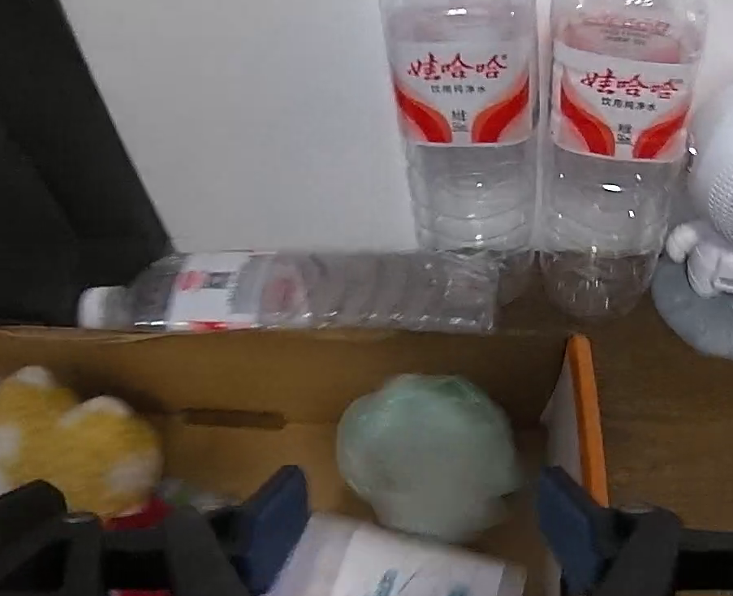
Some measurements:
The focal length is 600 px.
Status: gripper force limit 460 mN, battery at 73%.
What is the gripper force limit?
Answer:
The gripper force limit is 460 mN.
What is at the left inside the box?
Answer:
A fuzzy yellow and white object
What is the depth value of the orange cardboard box at (579, 401) in mm? Use a full sentence.
Answer:
The orange cardboard box at (579, 401) appears at a camera distance of 196 millimetres.
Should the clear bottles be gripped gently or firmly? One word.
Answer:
Gently
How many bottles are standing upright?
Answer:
Two bottles are standing upright.
